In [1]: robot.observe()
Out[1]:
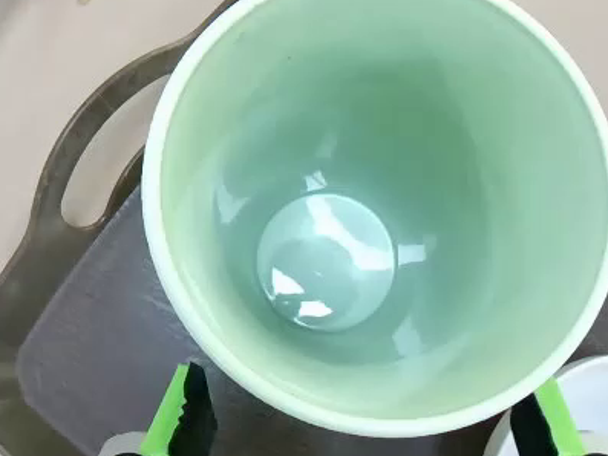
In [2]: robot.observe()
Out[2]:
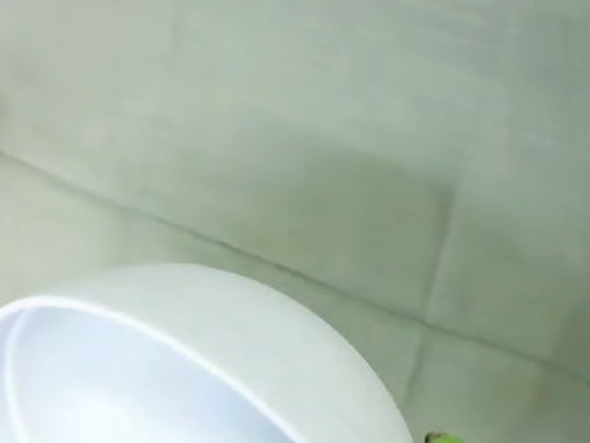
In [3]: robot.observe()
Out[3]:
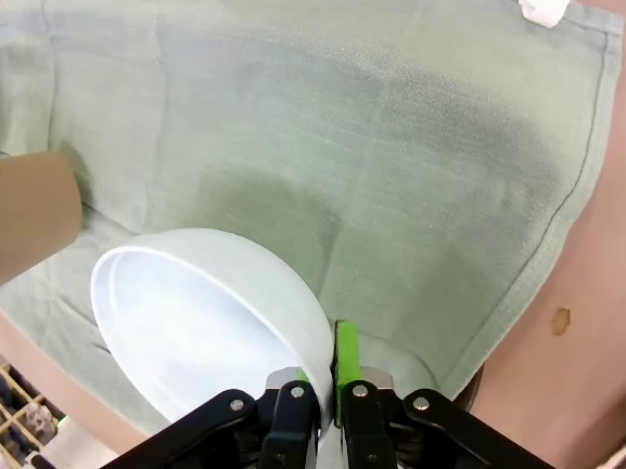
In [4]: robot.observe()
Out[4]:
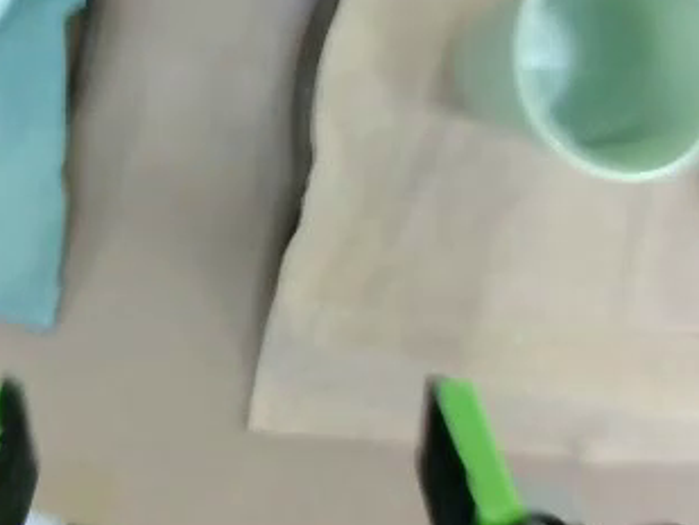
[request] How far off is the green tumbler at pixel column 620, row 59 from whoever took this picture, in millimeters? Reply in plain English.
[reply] Measured from the camera, the green tumbler at pixel column 620, row 59 is 365 mm away.
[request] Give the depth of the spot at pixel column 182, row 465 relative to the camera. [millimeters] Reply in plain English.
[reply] Along the camera's viewing axis, the spot at pixel column 182, row 465 is 472 mm out.
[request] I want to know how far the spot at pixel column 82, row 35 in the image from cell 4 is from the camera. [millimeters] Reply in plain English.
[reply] Relative to the camera, the spot at pixel column 82, row 35 in the image from cell 4 sits at a depth of 404 mm.
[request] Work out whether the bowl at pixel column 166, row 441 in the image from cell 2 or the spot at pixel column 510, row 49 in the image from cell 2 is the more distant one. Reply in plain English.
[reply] Of the two, the bowl at pixel column 166, row 441 in the image from cell 2 and the spot at pixel column 510, row 49 in the image from cell 2, the farther is the spot at pixel column 510, row 49 in the image from cell 2.
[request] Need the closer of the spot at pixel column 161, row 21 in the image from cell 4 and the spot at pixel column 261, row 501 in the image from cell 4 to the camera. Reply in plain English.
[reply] Looking at the spot at pixel column 161, row 21 in the image from cell 4 and the spot at pixel column 261, row 501 in the image from cell 4, the camera sits closer to the spot at pixel column 161, row 21 in the image from cell 4.
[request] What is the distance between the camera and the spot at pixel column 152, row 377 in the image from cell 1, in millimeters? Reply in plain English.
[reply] Relative to the camera, the spot at pixel column 152, row 377 in the image from cell 1 sits at a depth of 241 mm.
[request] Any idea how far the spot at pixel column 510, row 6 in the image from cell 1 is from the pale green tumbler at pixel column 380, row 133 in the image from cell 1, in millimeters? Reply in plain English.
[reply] The Euclidean distance from the spot at pixel column 510, row 6 in the image from cell 1 to the pale green tumbler at pixel column 380, row 133 in the image from cell 1 measures 73 mm.
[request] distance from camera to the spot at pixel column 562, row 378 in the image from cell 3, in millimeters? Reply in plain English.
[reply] From where the picture was taken, the spot at pixel column 562, row 378 in the image from cell 3 is about 170 mm away.
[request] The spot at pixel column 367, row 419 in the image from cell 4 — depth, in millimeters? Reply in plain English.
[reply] In camera coordinates, the spot at pixel column 367, row 419 in the image from cell 4 has a depth of 472 mm.
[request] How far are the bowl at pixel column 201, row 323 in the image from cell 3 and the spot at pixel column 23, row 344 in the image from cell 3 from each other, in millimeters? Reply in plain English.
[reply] The estimated distance from the spot at pixel column 23, row 344 in the image from cell 3 to the bowl at pixel column 201, row 323 in the image from cell 3 is 371 mm.
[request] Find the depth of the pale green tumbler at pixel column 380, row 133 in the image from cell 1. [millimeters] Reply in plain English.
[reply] The camera sees the pale green tumbler at pixel column 380, row 133 in the image from cell 1 at a depth of 168 mm.
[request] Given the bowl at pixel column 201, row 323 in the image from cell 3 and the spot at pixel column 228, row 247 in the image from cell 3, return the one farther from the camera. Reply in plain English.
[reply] Of the bowl at pixel column 201, row 323 in the image from cell 3 and the spot at pixel column 228, row 247 in the image from cell 3, the one with the larger depth is the bowl at pixel column 201, row 323 in the image from cell 3.
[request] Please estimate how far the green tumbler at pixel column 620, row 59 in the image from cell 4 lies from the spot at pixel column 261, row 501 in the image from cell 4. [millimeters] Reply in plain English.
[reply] The 3D distance between the green tumbler at pixel column 620, row 59 in the image from cell 4 and the spot at pixel column 261, row 501 in the image from cell 4 comes to 318 mm.
